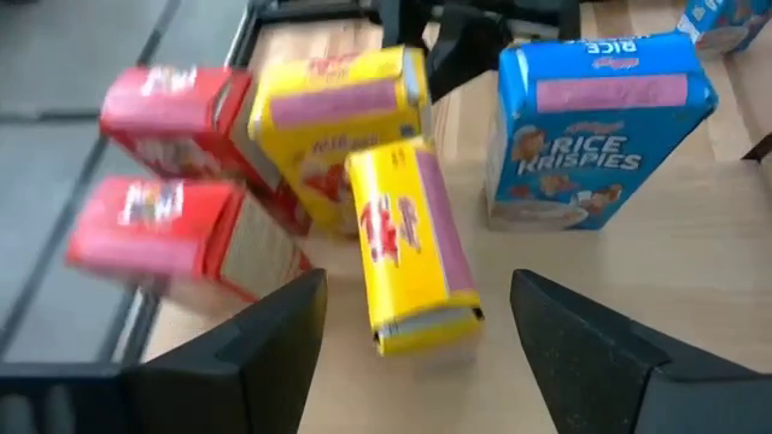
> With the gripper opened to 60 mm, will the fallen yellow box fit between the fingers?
Yes.
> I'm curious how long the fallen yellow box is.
Approximately 76 mm.
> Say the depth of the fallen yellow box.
Approximately 134 mm.
